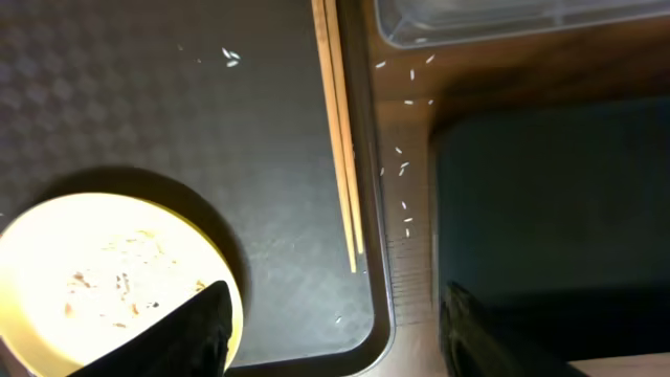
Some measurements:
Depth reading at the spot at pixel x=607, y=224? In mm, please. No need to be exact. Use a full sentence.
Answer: The spot at pixel x=607, y=224 has a depth from the camera of 262 millimeters.
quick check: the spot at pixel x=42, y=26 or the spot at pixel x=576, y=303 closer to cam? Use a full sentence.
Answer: The nearer to the camera, of the spot at pixel x=42, y=26 and the spot at pixel x=576, y=303, is the spot at pixel x=42, y=26.
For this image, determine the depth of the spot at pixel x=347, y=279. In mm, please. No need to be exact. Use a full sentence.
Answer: The spot at pixel x=347, y=279 is at a depth of 269 millimeters.
